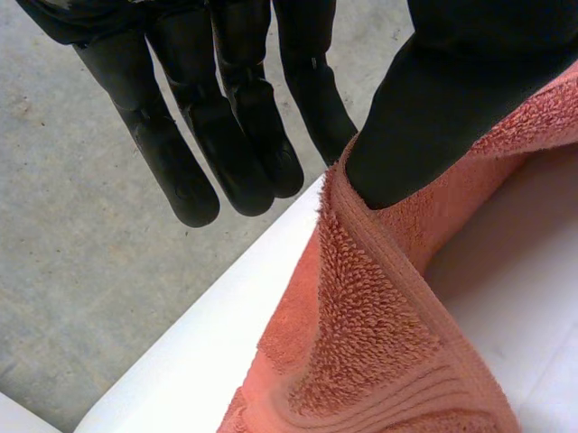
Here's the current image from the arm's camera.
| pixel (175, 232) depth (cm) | 63 |
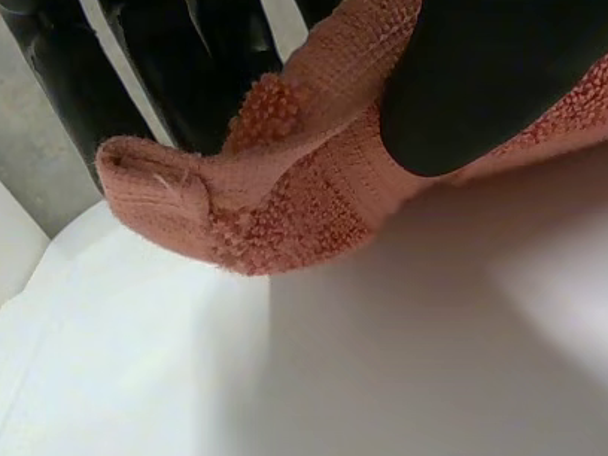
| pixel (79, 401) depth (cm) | 25 |
